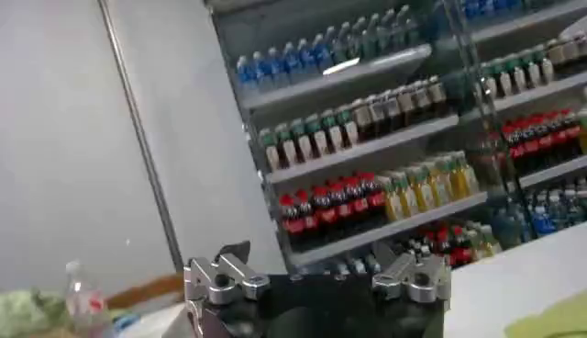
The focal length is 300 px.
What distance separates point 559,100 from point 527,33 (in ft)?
1.58

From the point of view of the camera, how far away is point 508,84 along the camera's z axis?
4.551ft

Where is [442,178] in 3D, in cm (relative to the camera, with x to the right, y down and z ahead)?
(64.9, 2.6, 132.1)

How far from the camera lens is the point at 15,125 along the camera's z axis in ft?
5.85

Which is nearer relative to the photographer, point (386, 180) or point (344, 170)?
point (386, 180)

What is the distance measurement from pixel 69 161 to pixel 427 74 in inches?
80.82

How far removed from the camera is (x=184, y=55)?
183.8 centimetres

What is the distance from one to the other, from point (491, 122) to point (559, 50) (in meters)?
0.60

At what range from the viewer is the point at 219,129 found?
71.68 inches

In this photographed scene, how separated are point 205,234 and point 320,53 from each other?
3.921 ft

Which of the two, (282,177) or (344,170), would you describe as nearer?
(282,177)

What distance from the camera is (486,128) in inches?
48.46

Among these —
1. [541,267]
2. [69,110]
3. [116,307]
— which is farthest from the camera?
[69,110]

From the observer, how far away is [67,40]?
5.960ft

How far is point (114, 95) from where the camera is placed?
1816 millimetres

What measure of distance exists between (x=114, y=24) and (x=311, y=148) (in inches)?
59.40

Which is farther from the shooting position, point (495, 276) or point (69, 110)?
point (69, 110)

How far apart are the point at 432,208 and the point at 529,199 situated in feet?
1.84

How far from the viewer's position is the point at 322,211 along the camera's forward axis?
1287 millimetres

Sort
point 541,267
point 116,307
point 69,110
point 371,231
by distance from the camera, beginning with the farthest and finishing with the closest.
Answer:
point 69,110
point 116,307
point 371,231
point 541,267

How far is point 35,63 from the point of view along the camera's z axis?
180.1 centimetres

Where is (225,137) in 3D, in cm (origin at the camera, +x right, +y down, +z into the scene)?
(-41.6, -21.3, 182.0)

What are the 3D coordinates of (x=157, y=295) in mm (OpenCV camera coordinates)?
(-695, 620, 1524)
